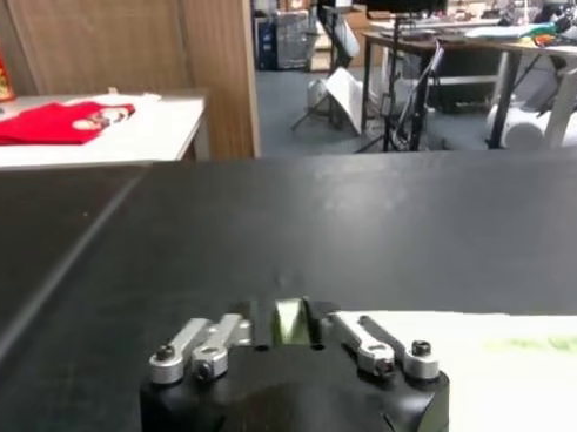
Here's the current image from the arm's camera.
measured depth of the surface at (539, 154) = 0.55 m.
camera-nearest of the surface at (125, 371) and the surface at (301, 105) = The surface at (125, 371).
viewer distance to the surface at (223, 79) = 1.05 m.
